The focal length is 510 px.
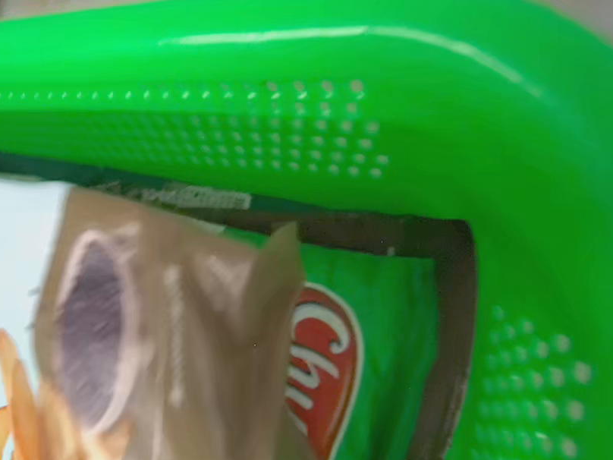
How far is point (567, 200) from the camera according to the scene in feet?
0.377

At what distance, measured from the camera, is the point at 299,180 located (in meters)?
0.186

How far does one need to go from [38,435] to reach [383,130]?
123 millimetres

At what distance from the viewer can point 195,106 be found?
14.9 centimetres

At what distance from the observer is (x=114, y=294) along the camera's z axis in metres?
0.122

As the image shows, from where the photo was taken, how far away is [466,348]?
18.5cm

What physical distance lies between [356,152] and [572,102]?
0.059m

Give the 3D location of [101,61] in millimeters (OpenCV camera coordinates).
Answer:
(-60, -46, 141)

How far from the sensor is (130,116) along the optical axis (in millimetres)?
165

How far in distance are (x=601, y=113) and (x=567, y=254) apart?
0.028 m

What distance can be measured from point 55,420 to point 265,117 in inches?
3.88

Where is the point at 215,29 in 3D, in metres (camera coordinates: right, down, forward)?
(-0.023, -0.047, 0.129)

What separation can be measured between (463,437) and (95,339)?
11.9 centimetres

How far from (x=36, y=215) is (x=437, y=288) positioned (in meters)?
0.131

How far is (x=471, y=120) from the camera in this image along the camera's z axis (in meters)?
0.122

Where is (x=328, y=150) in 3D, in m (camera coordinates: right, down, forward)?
(0.005, -0.021, 0.160)

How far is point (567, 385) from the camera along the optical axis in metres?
0.125

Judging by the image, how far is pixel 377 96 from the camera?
12.9cm

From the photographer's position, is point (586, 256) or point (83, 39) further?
point (83, 39)
